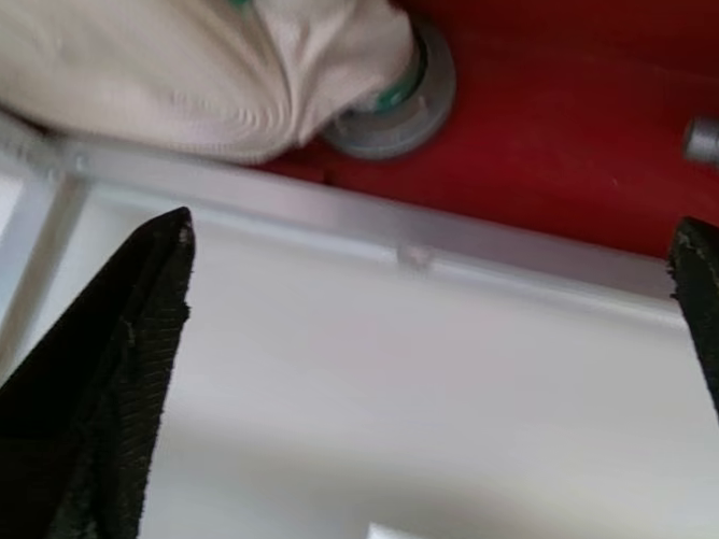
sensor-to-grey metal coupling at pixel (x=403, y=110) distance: 18.4 inches.
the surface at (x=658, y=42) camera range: 18.0 inches.
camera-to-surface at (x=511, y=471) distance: 15.9 inches.
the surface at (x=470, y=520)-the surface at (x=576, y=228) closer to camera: The surface at (x=470, y=520).
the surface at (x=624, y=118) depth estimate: 19.0 inches.
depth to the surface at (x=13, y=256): 17.8 inches.
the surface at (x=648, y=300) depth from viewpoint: 15.7 inches.
